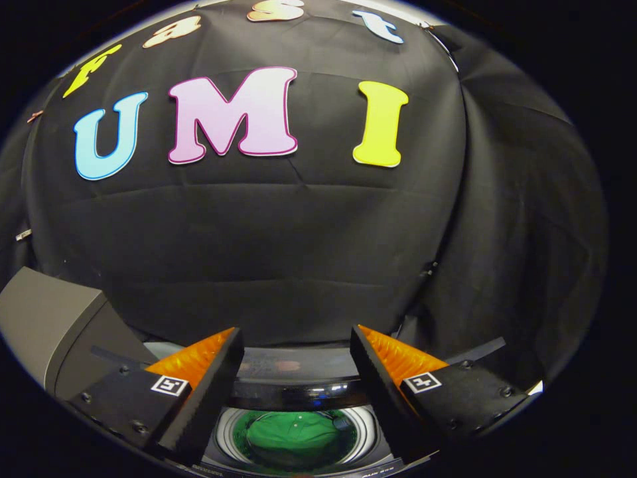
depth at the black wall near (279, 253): 0.589 m.
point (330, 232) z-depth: 0.592 m.
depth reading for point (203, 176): 0.452 m.
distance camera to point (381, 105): 0.449 m.
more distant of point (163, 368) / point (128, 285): Point (128, 285).
